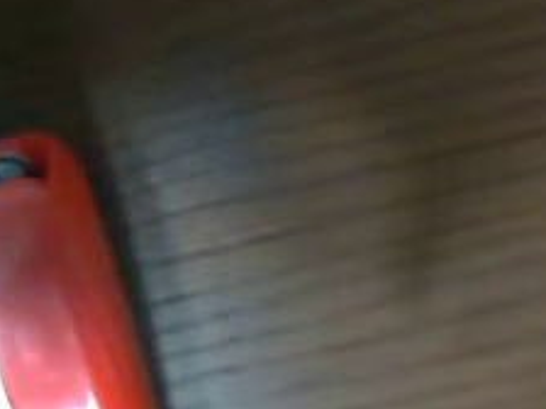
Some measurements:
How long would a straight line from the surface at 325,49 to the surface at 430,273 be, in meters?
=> roughly 0.036 m
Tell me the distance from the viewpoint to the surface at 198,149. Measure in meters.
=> roughly 0.106 m
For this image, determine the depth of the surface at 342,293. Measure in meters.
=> roughly 0.118 m
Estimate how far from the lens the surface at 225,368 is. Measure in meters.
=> roughly 0.118 m
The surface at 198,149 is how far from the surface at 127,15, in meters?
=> roughly 0.020 m
